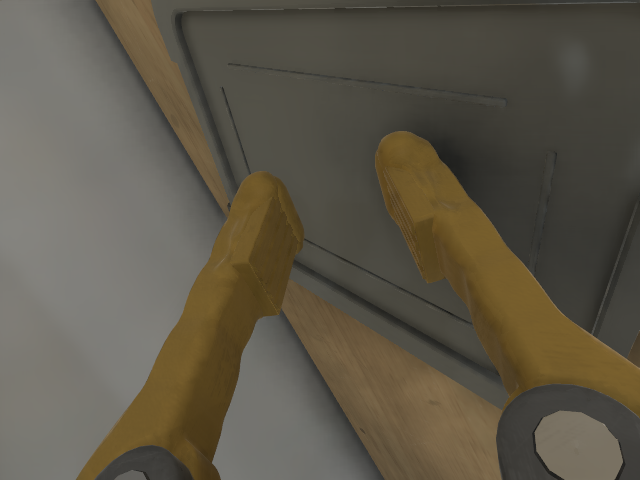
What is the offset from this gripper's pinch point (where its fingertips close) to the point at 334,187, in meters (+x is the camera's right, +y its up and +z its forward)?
(0.001, 0.008, 0.051)

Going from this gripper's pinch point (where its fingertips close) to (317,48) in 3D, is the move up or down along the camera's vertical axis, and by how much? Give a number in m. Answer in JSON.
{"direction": "up", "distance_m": 0.052}

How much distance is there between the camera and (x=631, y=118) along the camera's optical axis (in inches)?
3.57

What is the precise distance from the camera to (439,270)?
10.5 cm

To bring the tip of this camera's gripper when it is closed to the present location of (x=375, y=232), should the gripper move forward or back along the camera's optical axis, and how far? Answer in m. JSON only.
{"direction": "forward", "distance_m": 0.047}

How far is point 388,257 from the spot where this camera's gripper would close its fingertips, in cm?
6.1

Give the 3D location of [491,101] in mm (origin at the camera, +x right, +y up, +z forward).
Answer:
(46, 37, 110)

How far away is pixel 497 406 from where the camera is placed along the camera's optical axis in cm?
18.1

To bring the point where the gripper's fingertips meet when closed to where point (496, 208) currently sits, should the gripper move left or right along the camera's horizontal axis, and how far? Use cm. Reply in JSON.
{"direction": "right", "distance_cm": 4.9}

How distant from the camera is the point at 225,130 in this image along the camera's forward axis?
0.757 feet

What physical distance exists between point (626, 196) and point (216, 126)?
19.7cm

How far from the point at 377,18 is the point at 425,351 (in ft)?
0.476

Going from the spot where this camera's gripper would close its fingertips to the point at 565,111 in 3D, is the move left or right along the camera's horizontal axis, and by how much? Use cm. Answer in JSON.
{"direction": "right", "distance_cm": 5.3}

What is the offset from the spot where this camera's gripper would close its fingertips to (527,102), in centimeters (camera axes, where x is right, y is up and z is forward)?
(4.7, 2.0, -3.0)

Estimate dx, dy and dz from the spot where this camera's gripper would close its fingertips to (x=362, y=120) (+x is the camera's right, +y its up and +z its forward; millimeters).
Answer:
(10, 28, 15)

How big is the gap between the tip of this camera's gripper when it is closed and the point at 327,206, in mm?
64

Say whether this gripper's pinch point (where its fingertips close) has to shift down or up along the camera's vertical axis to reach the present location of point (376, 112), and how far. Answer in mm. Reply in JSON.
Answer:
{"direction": "up", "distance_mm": 29}

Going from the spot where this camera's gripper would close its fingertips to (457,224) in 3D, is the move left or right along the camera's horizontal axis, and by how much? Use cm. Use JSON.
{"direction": "right", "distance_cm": 2.4}

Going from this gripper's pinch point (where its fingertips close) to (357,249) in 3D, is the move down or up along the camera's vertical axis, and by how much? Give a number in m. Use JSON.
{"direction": "down", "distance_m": 0.020}
